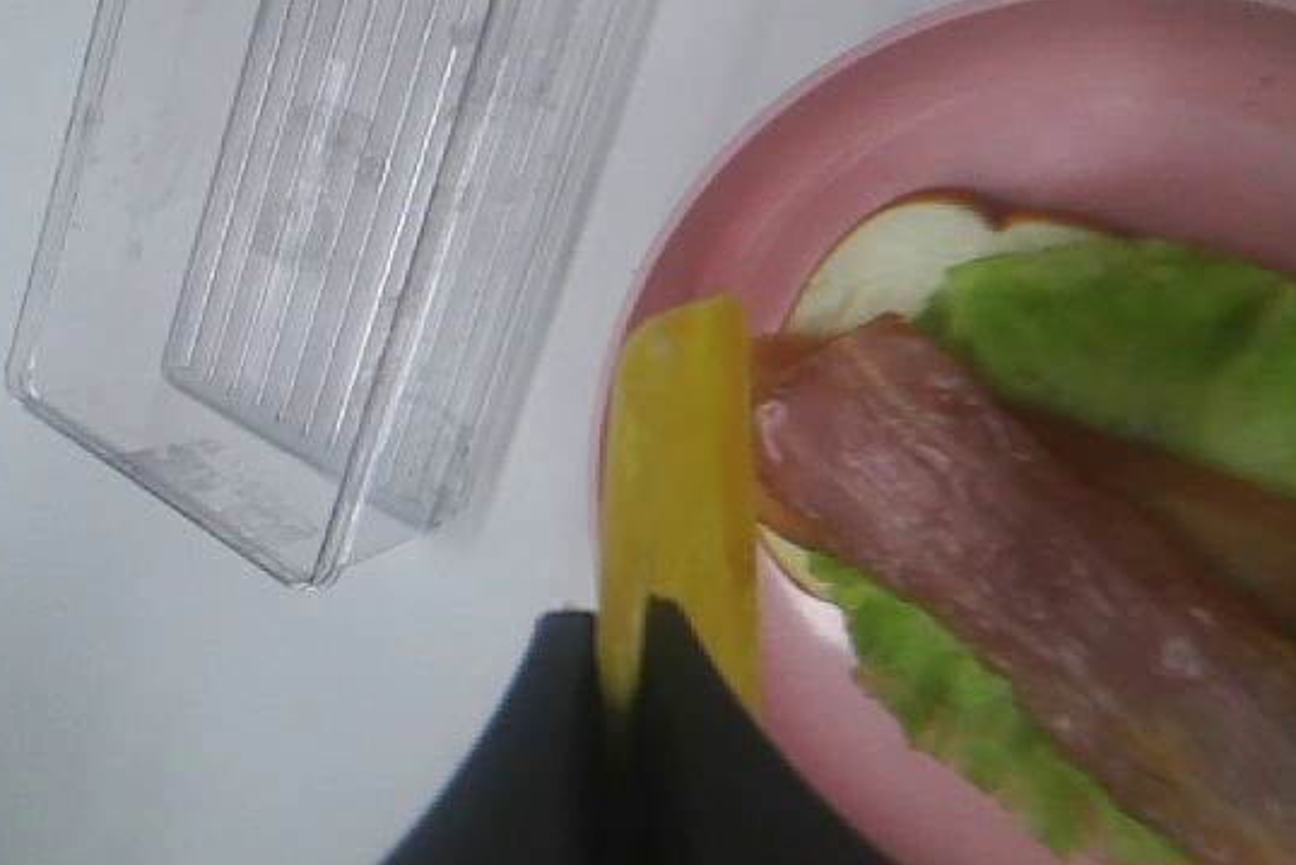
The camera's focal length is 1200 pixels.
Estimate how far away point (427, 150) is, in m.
0.347
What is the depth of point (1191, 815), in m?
0.219
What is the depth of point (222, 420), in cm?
38.8
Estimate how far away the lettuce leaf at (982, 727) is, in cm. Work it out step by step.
True span: about 2.0 cm
Edge pixels: (949, 765), (1013, 693)
Span in the image = sqrt((1013 - 949)^2 + (765 - 693)^2) = 96 px
Distance from the camera = focal length * true span / span in the image = 1200 * 2.0 / 96 = 25.0 cm
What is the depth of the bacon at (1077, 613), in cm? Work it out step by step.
True span: about 4.3 cm
Edge pixels: (1014, 693), (1149, 524)
Span in the image = sqrt((1149 - 1014)^2 + (693 - 524)^2) = 216 px
Distance from the camera = focal length * true span / span in the image = 1200 * 4.3 / 216 = 23.9 cm
